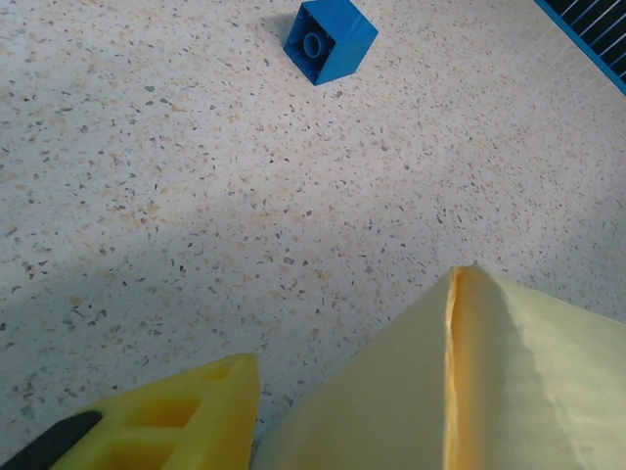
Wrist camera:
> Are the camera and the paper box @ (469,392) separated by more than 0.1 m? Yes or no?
No
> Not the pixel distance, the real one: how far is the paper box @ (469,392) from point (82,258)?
13 cm
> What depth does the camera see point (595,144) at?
34 cm
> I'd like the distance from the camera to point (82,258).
14 cm
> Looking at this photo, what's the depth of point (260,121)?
20 cm
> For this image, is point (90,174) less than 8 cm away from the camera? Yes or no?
No
